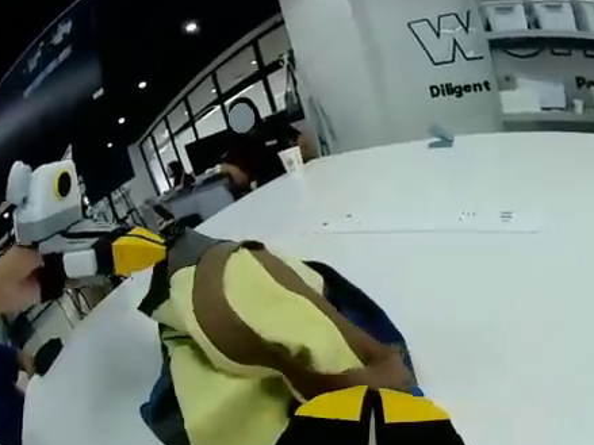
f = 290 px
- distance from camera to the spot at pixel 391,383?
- It's roughly 10.5 centimeters from the lens.
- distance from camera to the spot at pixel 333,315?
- It's roughly 13.6 centimeters from the lens.
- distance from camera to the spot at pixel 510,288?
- It's roughly 15.7 centimeters from the lens.
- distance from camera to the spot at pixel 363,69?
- It's roughly 212.0 centimeters from the lens.
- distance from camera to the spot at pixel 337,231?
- It's roughly 36.2 centimeters from the lens.
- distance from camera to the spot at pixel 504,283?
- It's roughly 16.5 centimeters from the lens.
